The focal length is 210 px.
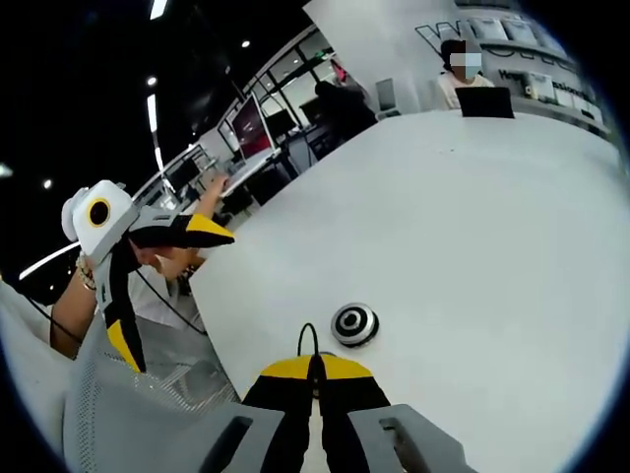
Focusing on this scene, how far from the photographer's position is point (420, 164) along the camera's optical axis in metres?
0.379

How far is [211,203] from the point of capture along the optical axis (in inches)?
23.74

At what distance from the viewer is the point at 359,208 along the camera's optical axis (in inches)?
13.93

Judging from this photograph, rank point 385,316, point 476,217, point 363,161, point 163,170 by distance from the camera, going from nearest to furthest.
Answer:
point 385,316, point 476,217, point 363,161, point 163,170

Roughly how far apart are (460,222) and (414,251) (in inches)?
3.13

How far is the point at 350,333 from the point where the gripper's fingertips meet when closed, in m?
0.055

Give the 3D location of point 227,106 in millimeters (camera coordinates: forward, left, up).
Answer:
(3831, 2167, 3498)

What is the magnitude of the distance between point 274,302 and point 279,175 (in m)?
2.283

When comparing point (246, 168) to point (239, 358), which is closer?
point (239, 358)

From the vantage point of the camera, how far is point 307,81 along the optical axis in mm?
2722

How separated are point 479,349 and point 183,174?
381.5 centimetres

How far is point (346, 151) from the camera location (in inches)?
27.42

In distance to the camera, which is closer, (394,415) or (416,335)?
(394,415)

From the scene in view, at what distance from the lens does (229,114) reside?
409.7 centimetres

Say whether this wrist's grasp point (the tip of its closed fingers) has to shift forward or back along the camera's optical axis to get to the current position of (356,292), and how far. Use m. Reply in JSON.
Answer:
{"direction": "forward", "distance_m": 0.102}

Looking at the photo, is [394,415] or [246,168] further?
[246,168]

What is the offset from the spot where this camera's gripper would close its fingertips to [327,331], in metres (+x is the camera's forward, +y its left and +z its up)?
(0.080, -0.007, -0.022)

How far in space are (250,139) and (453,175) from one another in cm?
75.0

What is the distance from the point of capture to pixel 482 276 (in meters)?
0.159

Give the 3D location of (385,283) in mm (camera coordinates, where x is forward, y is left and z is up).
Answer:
(217, -74, -35)

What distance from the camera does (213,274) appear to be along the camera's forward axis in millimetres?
443

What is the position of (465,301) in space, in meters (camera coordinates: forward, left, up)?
(0.154, -0.138, -0.047)

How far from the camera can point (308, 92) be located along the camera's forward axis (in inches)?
113.44

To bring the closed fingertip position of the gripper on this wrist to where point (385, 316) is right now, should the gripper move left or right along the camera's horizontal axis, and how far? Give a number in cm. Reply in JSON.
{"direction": "right", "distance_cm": 6.2}

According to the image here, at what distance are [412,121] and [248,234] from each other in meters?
0.784

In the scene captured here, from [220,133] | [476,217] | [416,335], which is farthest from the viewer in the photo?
[220,133]

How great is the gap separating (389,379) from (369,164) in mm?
489
